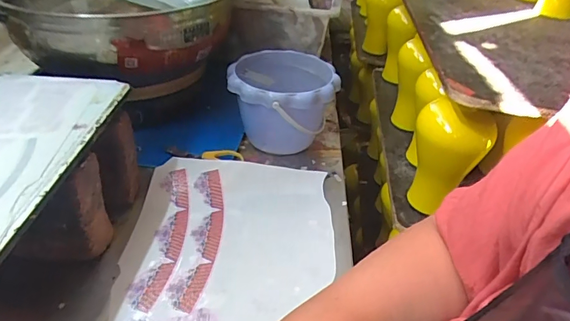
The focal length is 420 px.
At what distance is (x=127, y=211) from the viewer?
51.2 cm

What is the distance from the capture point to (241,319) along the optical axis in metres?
0.408

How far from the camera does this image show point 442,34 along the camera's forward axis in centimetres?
66.5

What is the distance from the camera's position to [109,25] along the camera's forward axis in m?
0.491

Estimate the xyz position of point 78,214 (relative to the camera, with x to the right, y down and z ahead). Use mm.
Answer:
(-195, 51, 401)

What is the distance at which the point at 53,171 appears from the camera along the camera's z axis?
364mm

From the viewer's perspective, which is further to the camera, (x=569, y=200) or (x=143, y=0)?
(x=143, y=0)

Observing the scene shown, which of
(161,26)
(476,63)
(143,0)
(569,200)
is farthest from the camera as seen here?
(143,0)

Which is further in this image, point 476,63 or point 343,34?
point 343,34

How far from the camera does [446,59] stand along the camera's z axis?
578mm

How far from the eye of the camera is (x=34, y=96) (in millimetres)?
456

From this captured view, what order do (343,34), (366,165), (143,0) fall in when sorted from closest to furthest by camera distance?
(143,0) < (366,165) < (343,34)

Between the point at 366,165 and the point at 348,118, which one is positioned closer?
the point at 366,165

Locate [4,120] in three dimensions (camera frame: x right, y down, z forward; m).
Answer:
(-0.279, -0.039, 0.421)

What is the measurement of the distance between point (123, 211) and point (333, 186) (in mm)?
274

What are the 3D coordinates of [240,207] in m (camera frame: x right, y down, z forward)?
(-0.056, 0.059, 0.533)

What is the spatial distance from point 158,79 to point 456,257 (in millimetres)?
447

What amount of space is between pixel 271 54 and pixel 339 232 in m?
0.305

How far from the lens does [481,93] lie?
492 millimetres

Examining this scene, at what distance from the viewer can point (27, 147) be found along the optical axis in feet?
1.274

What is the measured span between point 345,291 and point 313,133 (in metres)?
0.336

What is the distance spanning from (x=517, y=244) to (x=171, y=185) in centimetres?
40.9

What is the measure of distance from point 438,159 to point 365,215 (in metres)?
0.566
